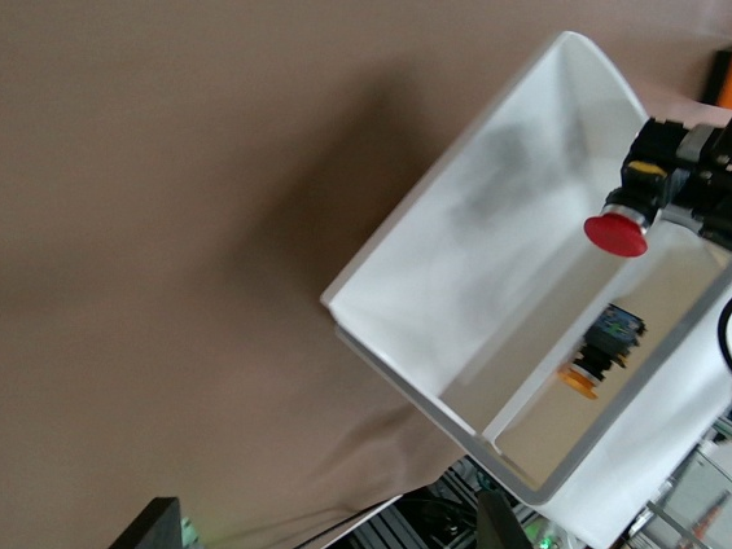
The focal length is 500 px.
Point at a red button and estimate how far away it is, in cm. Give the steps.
Pixel: (612, 232)
Opposite edges: (587, 220), (647, 249)
Apparent span = √((647 − 587)² + (249 − 220)²) = 67 px
Real span ≈ 4.4 cm
Distance = focal length × real span / apparent span = 500 × 4.4 / 67 = 32.8 cm
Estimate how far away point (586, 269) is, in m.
0.466
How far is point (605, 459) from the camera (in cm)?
39.1
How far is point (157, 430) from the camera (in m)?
0.494
